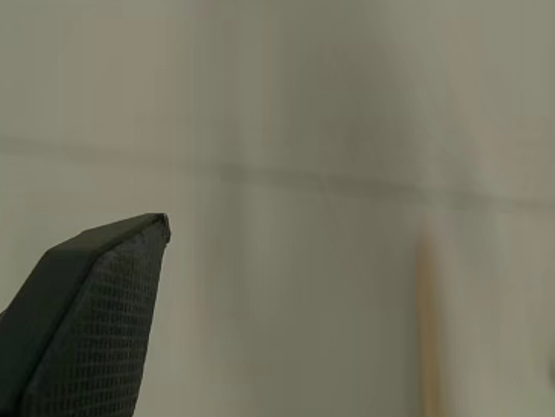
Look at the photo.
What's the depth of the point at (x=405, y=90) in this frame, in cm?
25.1
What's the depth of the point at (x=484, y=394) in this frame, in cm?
21.2
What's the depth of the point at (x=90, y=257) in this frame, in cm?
7.7
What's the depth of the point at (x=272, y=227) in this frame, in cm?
22.4
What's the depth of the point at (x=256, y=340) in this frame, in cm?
20.9
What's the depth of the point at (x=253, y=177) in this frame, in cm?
22.9
